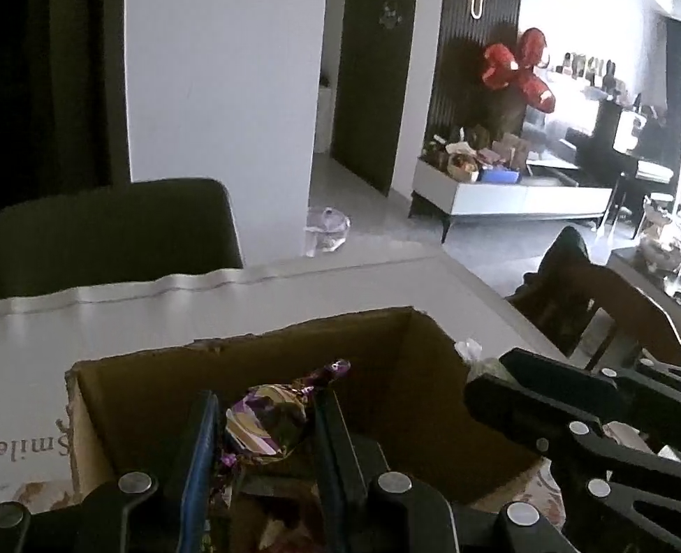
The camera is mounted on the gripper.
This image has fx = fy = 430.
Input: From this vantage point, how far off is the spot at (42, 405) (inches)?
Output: About 13.1 in.
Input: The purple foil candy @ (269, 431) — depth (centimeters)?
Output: About 10.9 cm.
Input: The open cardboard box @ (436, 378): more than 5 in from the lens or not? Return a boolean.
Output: True
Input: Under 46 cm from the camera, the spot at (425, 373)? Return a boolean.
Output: True
